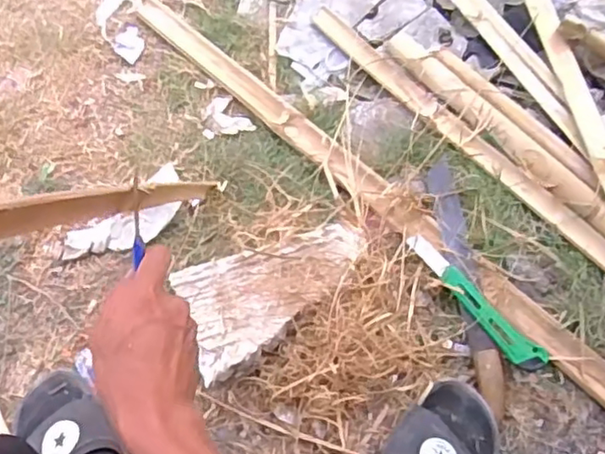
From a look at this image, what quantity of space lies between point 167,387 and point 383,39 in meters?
0.627

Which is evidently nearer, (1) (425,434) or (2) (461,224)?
(1) (425,434)

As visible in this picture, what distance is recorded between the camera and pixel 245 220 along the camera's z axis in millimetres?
745

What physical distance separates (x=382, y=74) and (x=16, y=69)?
0.522 metres

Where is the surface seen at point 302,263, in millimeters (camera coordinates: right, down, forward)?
(0, 41, 691)

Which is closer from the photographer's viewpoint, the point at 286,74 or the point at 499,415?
the point at 499,415

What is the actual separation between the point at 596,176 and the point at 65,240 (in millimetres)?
662

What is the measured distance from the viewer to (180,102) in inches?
33.87

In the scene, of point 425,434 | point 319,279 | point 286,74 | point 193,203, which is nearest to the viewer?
point 425,434

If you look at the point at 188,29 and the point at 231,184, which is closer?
the point at 231,184

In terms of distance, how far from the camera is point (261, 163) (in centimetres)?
81.0

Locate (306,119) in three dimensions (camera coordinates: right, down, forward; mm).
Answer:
(6, -143, 823)

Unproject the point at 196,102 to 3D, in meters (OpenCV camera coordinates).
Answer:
(-0.146, -0.172, 0.859)

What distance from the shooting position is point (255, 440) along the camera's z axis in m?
0.683

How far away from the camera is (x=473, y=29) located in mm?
879

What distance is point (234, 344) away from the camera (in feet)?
2.198

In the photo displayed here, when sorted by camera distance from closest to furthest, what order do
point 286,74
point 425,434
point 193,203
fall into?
point 425,434
point 193,203
point 286,74

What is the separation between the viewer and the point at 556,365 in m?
0.688

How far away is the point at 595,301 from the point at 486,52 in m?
0.364

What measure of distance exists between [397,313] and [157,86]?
18.12 inches

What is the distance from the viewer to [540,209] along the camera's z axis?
757 mm

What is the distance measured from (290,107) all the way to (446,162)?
0.220 m

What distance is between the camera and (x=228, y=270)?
699 mm
